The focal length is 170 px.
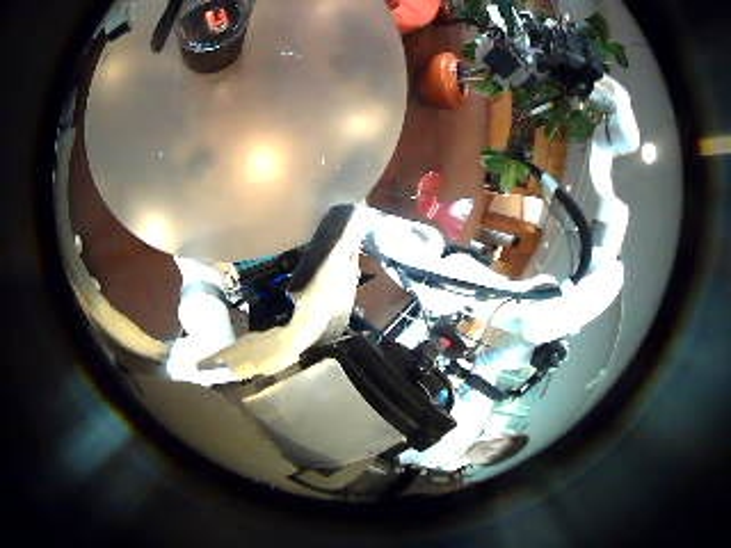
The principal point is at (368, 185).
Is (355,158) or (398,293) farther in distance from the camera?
(398,293)

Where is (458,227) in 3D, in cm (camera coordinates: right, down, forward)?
(76.2, 35.4, 135.1)

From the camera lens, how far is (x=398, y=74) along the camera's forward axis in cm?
51.8

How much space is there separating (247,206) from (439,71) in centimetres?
187.0

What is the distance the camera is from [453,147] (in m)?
2.791

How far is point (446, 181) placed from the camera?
2.827 m

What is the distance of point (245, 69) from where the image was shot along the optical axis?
0.773 ft

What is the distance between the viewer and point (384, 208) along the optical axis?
1.813 metres

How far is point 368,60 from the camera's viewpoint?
16.69 inches

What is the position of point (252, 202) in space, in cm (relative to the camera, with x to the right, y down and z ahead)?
(-22.8, 3.2, 29.9)

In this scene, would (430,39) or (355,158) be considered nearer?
(355,158)

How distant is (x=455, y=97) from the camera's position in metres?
1.554

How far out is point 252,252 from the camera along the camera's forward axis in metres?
0.311

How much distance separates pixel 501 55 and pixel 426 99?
6.146 ft

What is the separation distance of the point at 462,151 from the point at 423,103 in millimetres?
1743

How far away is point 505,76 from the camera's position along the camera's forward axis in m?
0.174

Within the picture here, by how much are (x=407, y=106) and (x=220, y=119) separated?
1.823 m

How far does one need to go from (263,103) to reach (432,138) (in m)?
2.286

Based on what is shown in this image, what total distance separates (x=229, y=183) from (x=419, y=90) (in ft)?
6.654

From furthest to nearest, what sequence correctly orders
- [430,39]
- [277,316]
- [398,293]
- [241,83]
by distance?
[398,293] > [430,39] > [277,316] > [241,83]

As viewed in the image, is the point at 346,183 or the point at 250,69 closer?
the point at 250,69

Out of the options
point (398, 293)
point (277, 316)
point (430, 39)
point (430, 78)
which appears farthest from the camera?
point (398, 293)

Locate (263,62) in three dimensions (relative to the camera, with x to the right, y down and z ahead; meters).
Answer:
(-0.203, -0.238, 0.255)
